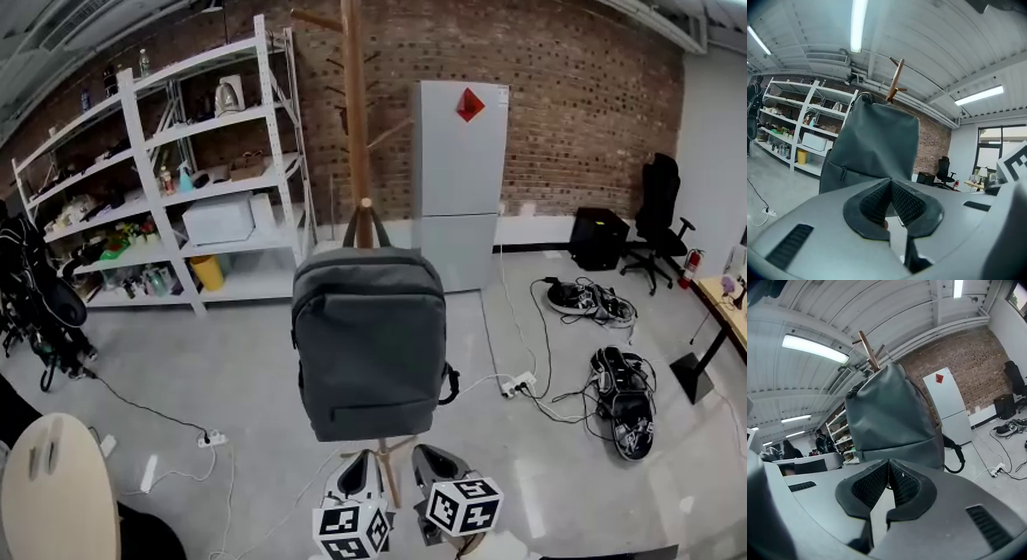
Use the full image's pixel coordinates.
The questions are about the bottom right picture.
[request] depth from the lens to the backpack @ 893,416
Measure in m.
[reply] Close to 0.213 metres.
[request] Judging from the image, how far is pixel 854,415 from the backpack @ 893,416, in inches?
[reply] Around 5.3 inches.
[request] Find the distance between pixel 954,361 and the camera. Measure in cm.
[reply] It's roughly 138.5 centimetres from the lens.
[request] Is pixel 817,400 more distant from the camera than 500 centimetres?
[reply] No
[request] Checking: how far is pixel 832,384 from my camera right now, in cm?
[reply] The depth is 226.8 centimetres.
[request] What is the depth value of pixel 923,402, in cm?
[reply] It's about 20.2 centimetres away.
